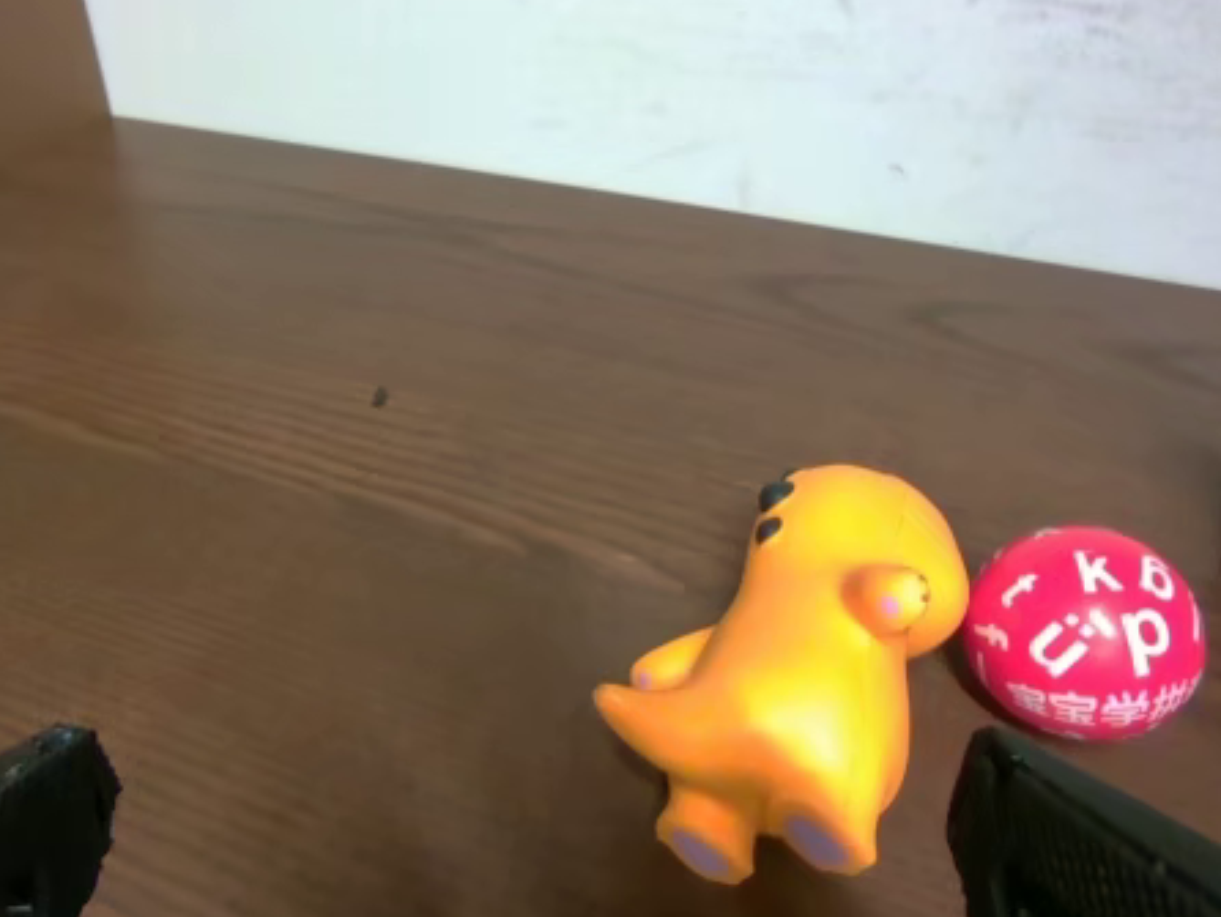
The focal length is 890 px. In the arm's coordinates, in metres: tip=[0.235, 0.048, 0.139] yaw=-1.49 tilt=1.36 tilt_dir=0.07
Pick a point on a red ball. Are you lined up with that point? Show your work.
Red ball: at (1085, 639)
Going straight down, the gripper lands: below the image
Error right in the image ≈ 0.163 m
Error up in the image ≈ 0.108 m
Image right, in the arm's axes = (cos(yaw), sin(yaw)) = (cos(-1.49), sin(-1.49)) = (0.081, -0.997)
Image up, in the arm's axes = (-sin(yaw), cos(yaw)) = (0.997, 0.081)
Move = error right * image right + error up * image up = 0.163 * (0.081, -0.997) + 0.108 * (0.997, 0.081) = (0.121, -0.154) m
New position = tip + move = (0.235, 0.048) + (0.121, -0.154) = (0.356, -0.106) m
Distance to move = sqrt(0.121^2 + (-0.154)^2) = 0.196 m
Lined up (within 0.02 m)? 0.196 >= 0.02, so no
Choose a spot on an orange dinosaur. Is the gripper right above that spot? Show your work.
Orange dinosaur: at (762, 710)
Going straight down, the gripper lands: below the image
Error right in the image ≈ 0.063 m
Error up in the image ≈ 0.074 m
Image right, in the arm's axes = (cos(yaw), sin(yaw)) = (cos(-1.49), sin(-1.49)) = (0.081, -0.997)
Image up, in the arm's axes = (-sin(yaw), cos(yaw)) = (0.997, 0.081)
Move = error right * image right + error up * image up = 0.063 * (0.081, -0.997) + 0.074 * (0.997, 0.081) = (0.079, -0.057) m
New position = tip + move = (0.235, 0.048) + (0.079, -0.057) = (0.314, -0.009) m
Distance to move = sqrt(0.079^2 + (-0.057)^2) = 0.097 m
Lined up (within 0.02 m)? 0.097 >= 0.02, so no
